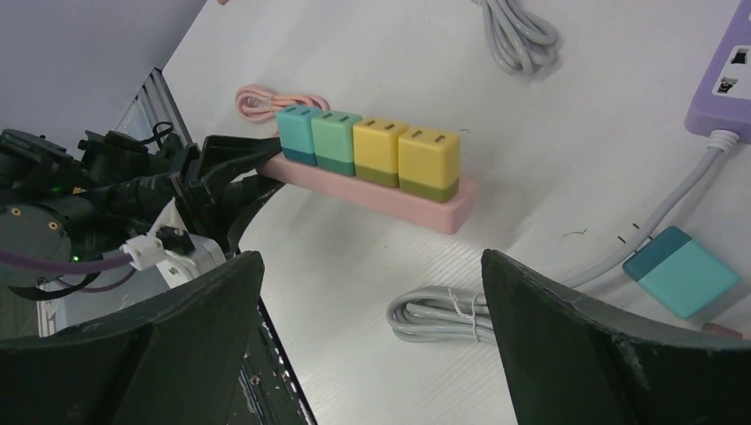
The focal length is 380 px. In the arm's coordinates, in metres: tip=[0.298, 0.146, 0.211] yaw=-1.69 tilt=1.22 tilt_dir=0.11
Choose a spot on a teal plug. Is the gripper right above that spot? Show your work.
Teal plug: pixel (674, 267)
Where the gripper would land: (502, 287)
Gap right in the picture ≈ 0.113 m
Gap up in the picture ≈ 0.005 m
Picture right, in the arm's axes = (cos(yaw), sin(yaw)) = (cos(-1.69), sin(-1.69)) = (-0.119, -0.993)
Picture up, in the arm's axes = (-sin(yaw), cos(yaw)) = (0.993, -0.119)
Move = gap right * picture right + gap up * picture up = 0.113 * (-0.119, -0.993) + 0.005 * (0.993, -0.119) = (-0.008, -0.113) m
Goal = tip + move = (0.298, 0.146) + (-0.008, -0.113) = (0.290, 0.033) m
Length of the move = sqrt((-0.008)^2 + (-0.113)^2) = 0.113 m
Lined up (within 0.02 m)? 0.113 >= 0.02, so no
